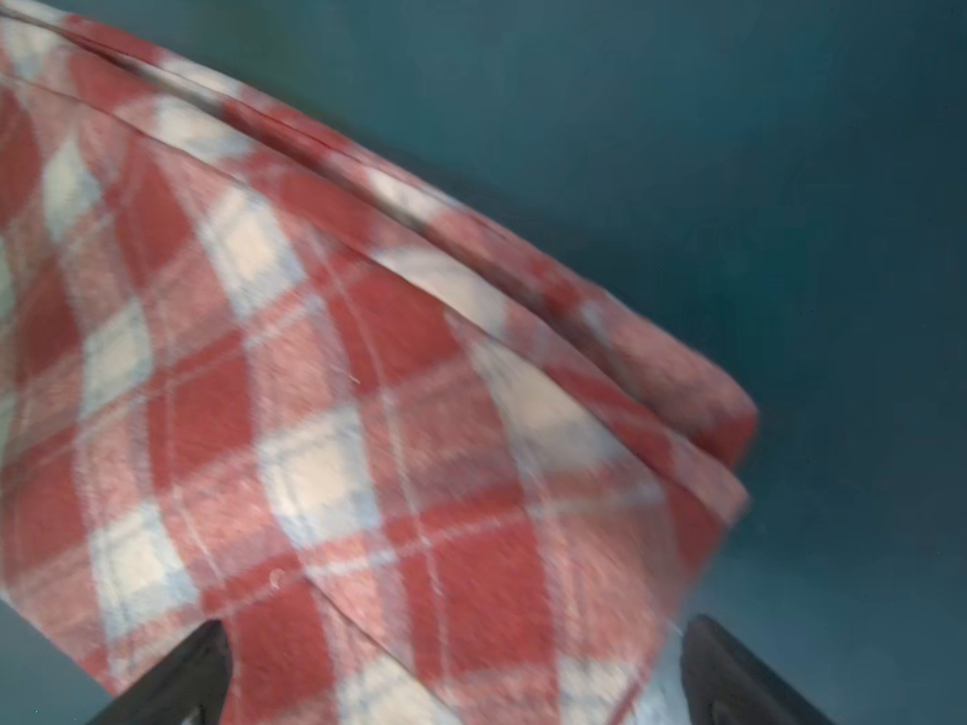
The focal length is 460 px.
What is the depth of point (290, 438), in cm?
16.8
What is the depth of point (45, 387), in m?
0.223
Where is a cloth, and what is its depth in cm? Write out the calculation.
Position in the image: (237, 389)
Opposite edges: (100, 681), (391, 165)
Size in pixels = sqrt((391 - 100)^2 + (681 - 165)^2) = 592 px
Actual size: about 21.9 cm
Distance = focal length * actual size / size in pixels = 460 * 21.9 / 592 = 17.0 cm
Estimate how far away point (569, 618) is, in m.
0.135
